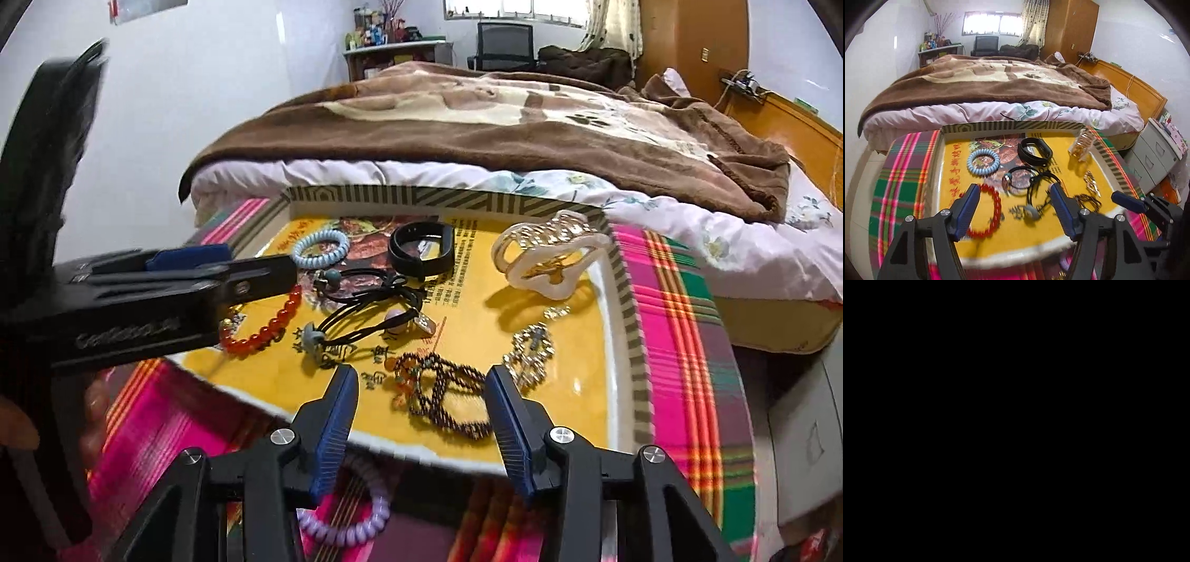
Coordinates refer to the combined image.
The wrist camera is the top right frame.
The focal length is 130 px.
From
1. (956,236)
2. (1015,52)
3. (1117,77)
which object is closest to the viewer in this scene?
(956,236)

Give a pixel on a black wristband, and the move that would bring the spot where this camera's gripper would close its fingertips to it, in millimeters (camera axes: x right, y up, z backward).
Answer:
(1034,148), offset (37, 38, -128)

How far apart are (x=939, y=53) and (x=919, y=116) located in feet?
7.100

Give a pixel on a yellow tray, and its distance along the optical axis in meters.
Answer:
[1102,170], 0.246 meters

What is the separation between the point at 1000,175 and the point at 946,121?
1.081 feet

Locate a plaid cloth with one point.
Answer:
[899, 189]

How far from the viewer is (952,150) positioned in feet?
0.747

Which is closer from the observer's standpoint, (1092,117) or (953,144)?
(953,144)

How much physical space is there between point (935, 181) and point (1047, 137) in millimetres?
239

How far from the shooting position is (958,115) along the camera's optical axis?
422 millimetres

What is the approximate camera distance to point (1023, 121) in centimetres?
26.6

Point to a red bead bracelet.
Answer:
(992, 213)

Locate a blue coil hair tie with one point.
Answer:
(983, 160)

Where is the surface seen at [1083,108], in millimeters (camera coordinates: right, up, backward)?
(359, 223, -612)

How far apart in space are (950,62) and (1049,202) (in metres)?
1.066

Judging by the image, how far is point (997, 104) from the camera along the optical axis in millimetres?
467

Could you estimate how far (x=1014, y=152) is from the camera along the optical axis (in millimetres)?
242

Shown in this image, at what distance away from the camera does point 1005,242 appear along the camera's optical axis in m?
0.136

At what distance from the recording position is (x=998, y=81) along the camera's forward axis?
2.158 ft

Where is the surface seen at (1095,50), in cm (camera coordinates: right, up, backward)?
(122.4, 153.6, -131.0)

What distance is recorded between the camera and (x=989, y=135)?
0.267 m

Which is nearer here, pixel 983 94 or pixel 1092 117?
pixel 983 94

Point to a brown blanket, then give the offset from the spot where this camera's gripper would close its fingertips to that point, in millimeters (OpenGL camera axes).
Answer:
(996, 86), offset (-97, 350, -461)
